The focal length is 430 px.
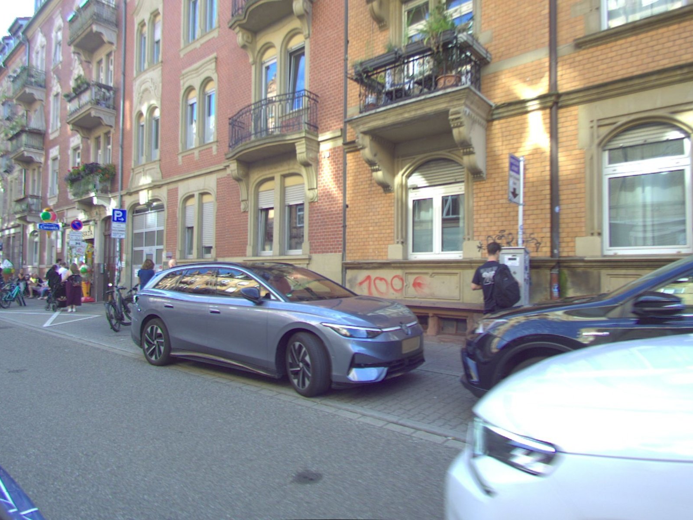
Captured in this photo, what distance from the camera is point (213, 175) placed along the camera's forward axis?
43.8 feet

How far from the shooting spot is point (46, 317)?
533 inches

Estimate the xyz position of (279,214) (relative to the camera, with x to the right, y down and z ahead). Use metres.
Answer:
(-1.75, -1.15, 11.21)

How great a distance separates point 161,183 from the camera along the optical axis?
15.2 meters

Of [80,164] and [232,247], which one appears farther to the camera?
[80,164]

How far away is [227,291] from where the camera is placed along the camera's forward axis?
633cm

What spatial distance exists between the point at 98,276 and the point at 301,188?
12.7m

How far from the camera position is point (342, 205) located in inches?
387

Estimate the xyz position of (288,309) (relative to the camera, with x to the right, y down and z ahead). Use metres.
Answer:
(-0.68, 0.56, 4.98)

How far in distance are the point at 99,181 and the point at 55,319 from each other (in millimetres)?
7936

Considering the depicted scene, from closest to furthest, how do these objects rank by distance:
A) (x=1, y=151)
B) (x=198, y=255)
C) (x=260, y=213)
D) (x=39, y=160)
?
(x=260, y=213)
(x=198, y=255)
(x=39, y=160)
(x=1, y=151)

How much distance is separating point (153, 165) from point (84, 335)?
793 centimetres

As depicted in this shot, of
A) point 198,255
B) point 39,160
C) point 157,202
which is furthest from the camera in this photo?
point 39,160

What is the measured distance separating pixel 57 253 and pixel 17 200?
8046mm

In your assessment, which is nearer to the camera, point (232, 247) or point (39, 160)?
point (232, 247)

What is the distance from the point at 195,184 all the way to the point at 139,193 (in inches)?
149

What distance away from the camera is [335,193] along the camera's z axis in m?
9.97

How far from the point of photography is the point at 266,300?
5269mm

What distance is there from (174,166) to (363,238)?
8.73 metres

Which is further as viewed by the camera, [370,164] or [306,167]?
[306,167]

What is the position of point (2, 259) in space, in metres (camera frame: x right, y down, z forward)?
(-23.13, -0.03, 28.50)

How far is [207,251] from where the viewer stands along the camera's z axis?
14.1m

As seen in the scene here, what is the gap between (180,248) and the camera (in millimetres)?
14564
